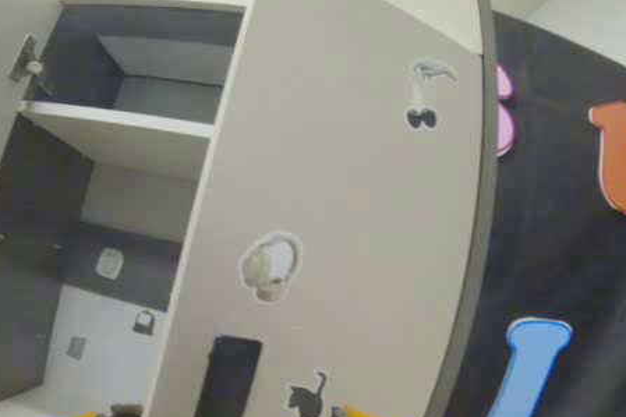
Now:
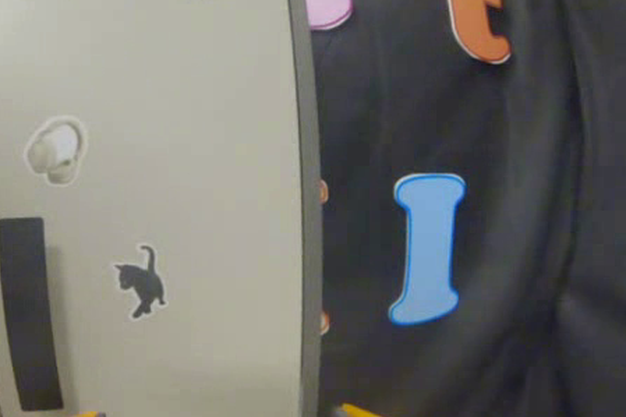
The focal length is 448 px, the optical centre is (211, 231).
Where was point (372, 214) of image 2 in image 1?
[484, 349]
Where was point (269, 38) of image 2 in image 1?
[460, 182]
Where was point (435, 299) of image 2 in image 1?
out of view
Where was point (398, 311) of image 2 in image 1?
out of view
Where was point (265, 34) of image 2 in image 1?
[458, 177]
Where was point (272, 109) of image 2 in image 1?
[449, 256]
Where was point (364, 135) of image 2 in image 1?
[497, 268]
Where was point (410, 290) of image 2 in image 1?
out of view
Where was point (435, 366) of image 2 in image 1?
out of view
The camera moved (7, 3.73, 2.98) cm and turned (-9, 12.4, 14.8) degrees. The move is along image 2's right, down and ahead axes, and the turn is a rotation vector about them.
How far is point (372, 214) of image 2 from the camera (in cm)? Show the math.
Match in image 1: (484, 349)
Lens distortion: too large to triangulate
Depth ≈ 72.7 cm
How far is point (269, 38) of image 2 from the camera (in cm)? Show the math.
Match in image 1: (460, 182)
Lens distortion: too large to triangulate
Depth ≈ 35.4 cm
